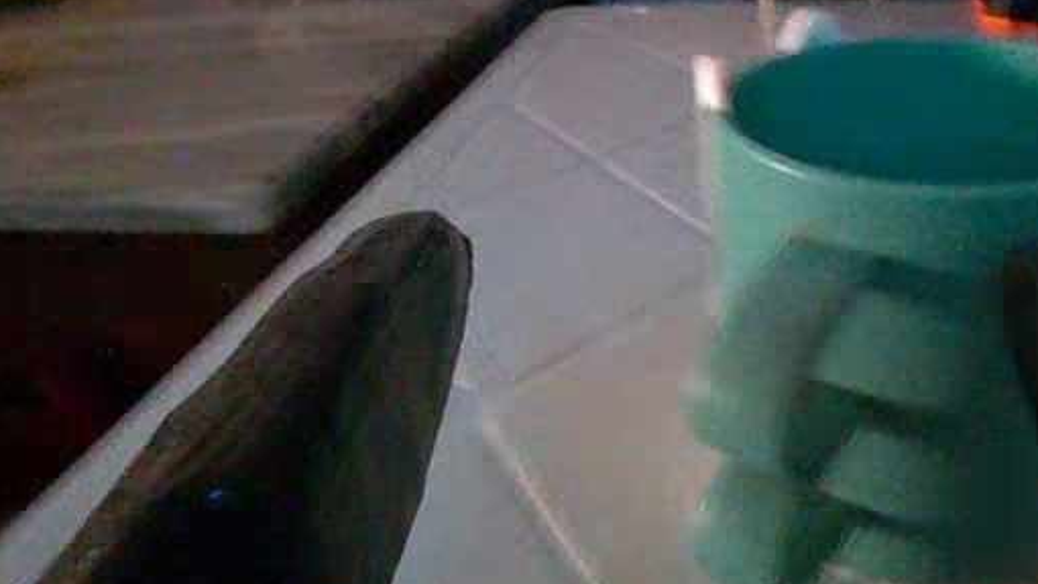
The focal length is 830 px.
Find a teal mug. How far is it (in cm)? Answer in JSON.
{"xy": [837, 249], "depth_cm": 12.5}
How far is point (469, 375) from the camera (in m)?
0.237
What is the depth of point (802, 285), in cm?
11.6
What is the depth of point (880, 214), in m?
0.120
